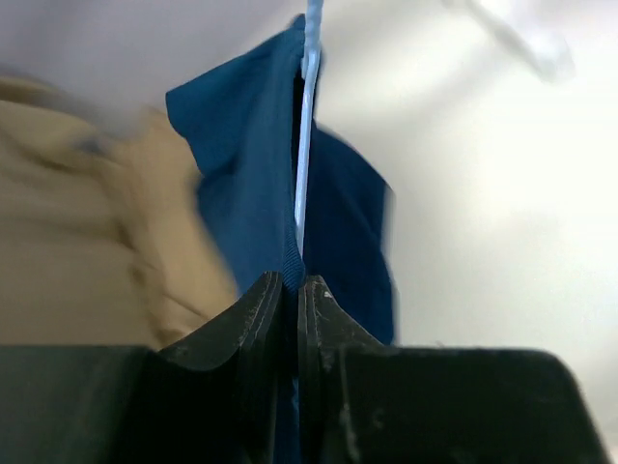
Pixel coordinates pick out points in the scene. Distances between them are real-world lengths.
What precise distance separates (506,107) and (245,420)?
20.44 inches

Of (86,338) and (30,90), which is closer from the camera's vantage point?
(86,338)

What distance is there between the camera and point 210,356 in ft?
0.23

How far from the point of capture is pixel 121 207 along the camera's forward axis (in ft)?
1.96

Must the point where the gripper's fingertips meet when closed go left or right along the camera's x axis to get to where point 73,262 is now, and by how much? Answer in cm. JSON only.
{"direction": "left", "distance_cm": 29.5}

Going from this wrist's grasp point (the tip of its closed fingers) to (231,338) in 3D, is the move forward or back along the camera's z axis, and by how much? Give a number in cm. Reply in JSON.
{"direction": "back", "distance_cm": 6.8}

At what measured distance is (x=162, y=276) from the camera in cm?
58.0

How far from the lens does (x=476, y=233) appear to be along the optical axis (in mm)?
468

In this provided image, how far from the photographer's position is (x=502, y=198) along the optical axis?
0.46m

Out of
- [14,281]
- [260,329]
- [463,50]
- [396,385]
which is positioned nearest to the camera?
[396,385]

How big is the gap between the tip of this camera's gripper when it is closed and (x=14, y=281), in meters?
0.40

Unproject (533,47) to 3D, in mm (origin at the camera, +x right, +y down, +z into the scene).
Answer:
(277, -230, 452)

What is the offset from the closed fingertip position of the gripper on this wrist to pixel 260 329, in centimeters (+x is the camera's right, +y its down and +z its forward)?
(-0.5, 0.4, -6.1)

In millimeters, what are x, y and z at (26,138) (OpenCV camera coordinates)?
(-359, -127, 480)

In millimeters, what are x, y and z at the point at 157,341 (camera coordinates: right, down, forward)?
(-219, 154, 558)

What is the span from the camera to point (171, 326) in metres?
0.53

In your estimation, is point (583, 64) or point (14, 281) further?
point (583, 64)

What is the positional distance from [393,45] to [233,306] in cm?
52.2

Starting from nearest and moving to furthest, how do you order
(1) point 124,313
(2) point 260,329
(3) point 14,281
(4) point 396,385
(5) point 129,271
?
(4) point 396,385 → (2) point 260,329 → (3) point 14,281 → (1) point 124,313 → (5) point 129,271

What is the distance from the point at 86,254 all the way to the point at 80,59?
27.0 cm

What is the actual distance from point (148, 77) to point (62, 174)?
20.2cm

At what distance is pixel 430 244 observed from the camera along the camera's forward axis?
0.48 meters

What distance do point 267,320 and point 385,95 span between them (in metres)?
0.49

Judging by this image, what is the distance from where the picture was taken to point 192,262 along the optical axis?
57.1 cm

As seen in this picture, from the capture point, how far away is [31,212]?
1.527 feet

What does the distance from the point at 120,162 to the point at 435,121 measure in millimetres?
486

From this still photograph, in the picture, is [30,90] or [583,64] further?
[30,90]
